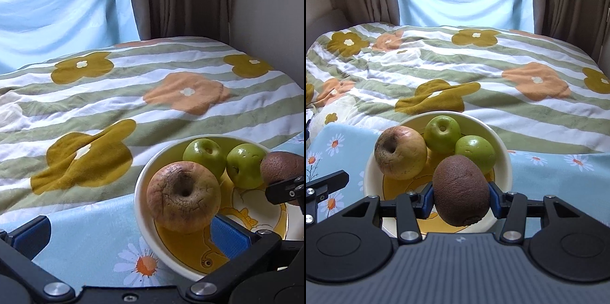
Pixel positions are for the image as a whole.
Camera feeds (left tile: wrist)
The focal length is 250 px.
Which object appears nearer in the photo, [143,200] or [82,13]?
[143,200]

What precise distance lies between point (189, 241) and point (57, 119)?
0.635 meters

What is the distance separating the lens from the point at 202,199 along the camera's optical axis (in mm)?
218

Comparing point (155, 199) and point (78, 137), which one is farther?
point (78, 137)

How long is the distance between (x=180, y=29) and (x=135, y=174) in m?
1.123

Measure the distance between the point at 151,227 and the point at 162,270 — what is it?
0.046 meters

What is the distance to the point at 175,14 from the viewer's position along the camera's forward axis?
1275 mm

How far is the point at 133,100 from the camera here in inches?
31.06

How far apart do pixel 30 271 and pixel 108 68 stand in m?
0.958

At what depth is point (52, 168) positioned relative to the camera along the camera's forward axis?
0.581 meters

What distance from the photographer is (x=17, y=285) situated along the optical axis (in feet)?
0.180

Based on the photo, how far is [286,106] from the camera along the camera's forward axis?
703 millimetres

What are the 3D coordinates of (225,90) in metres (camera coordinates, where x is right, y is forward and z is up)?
(0.250, 0.802, 0.207)

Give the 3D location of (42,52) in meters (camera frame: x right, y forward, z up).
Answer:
(-0.622, 1.262, 0.590)

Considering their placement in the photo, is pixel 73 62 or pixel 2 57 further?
pixel 2 57

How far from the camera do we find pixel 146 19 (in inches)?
50.09

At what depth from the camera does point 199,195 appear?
0.220m
